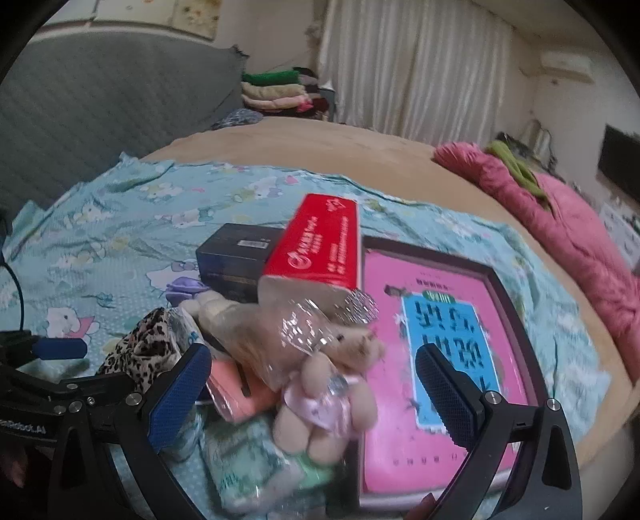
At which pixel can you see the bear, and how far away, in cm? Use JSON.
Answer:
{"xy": [328, 400], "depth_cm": 12.8}

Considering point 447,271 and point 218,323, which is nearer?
point 218,323

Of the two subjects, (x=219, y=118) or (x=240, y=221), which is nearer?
(x=240, y=221)

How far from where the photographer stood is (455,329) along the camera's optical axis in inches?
9.94

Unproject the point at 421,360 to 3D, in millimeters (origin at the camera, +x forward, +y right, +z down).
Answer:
(103, 49, 40)

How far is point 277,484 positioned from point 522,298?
0.396 meters

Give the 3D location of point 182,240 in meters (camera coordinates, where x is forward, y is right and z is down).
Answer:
(0.326, -0.198, -0.050)

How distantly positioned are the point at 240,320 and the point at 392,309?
183 mm

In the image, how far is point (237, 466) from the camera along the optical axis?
0.101 m

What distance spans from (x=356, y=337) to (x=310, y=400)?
0.049 meters

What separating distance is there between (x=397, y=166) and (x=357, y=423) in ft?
2.756

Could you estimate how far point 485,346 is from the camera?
237 millimetres

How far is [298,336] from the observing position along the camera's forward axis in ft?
0.450

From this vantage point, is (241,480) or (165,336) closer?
(241,480)

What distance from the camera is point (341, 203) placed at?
287 mm

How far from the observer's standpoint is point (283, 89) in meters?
1.444

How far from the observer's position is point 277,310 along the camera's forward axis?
144mm

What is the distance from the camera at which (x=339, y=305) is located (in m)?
0.166
